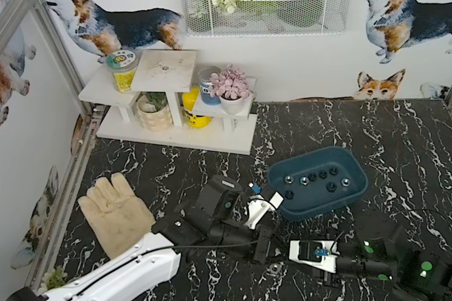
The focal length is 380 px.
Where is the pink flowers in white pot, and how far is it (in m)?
(230, 85), 0.915 m
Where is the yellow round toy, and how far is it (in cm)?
(190, 98), 106.5 cm
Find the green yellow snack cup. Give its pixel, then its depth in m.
(123, 63), 0.995 m
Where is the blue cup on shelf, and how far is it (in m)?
(204, 73), 0.985 m
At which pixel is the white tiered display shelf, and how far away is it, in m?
(164, 107), 1.108 m
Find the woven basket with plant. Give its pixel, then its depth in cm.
(155, 114), 110.5 cm
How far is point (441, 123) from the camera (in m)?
1.195
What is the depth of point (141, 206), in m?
0.993
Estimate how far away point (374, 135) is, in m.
1.159
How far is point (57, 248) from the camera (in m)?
0.945
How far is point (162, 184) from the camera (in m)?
1.050
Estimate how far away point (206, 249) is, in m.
0.623
